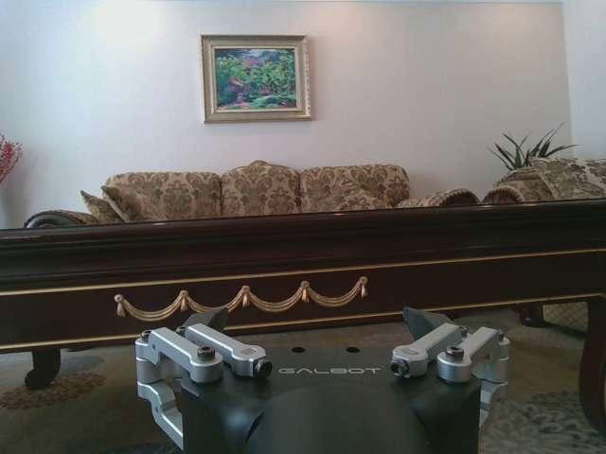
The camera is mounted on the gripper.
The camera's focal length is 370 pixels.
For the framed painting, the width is 0.75 m.
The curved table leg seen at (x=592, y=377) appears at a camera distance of 0.76 m.
